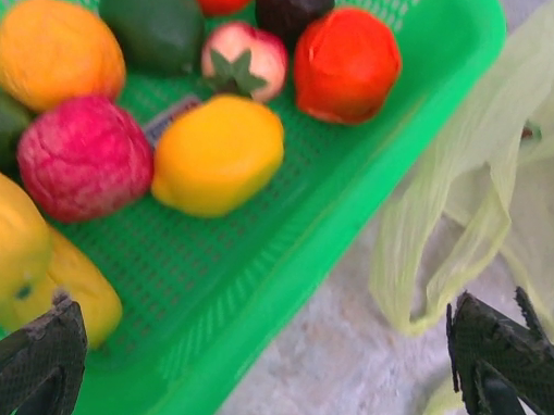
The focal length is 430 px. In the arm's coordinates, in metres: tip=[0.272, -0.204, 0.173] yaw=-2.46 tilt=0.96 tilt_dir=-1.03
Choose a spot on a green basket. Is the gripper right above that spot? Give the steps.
Green basket: pixel (382, 159)
Spot straight below the gripper: (231, 350)
Error right in the image ≈ 0.070 m
Error up in the image ≈ 0.086 m
Image right, in the arm's axes = (cos(yaw), sin(yaw)) = (cos(-2.46), sin(-2.46)) = (-0.777, -0.630)
Image up, in the arm's axes = (-sin(yaw), cos(yaw)) = (0.630, -0.777)
Move = error right * image right + error up * image up = 0.070 * (-0.777, -0.630) + 0.086 * (0.630, -0.777) = (0.000, -0.111) m
Target = tip + move = (0.272, -0.204) + (0.000, -0.111) = (0.272, -0.315) m
Distance to move = sqrt(0.000^2 + (-0.111)^2) = 0.111 m
Lined up (within 0.02 m)? 0.111 >= 0.02, so no
